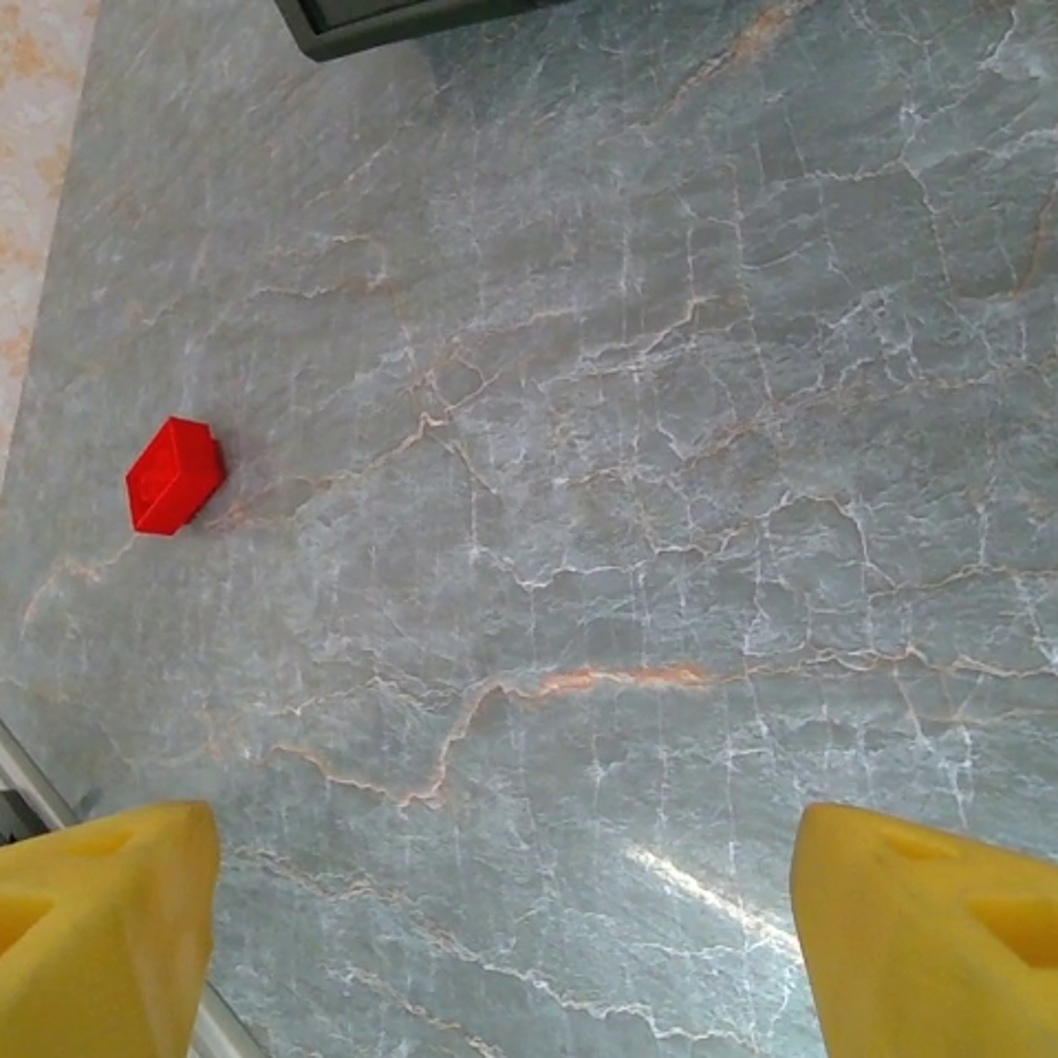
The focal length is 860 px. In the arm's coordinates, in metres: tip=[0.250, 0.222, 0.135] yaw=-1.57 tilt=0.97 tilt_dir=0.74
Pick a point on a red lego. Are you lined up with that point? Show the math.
Red lego: pixel (179, 472)
Where the gripper would land if lowered straight down: (912, 773)
Error right in the image ≈ -0.284 m
Error up in the image ≈ 0.110 m
Image right, in the arm's axes = (cos(yaw), sin(yaw)) = (cos(-1.57), sin(-1.57)) = (0.001, -1.000)
Image up, in the arm's axes = (-sin(yaw), cos(yaw)) = (1.000, 0.001)
Move = error right × image right + error up × image up = -0.284 × (0.001, -1.000) + 0.110 × (1.000, 0.001) = (0.110, 0.284) m
New position = tip + move = (0.250, 0.222) + (0.110, 0.284) = (0.360, 0.506) m
Distance to move = √(0.110² + 0.284²) = 0.305 m
Lined up (within 0.02 m)? 0.305 ≥ 0.02, so no
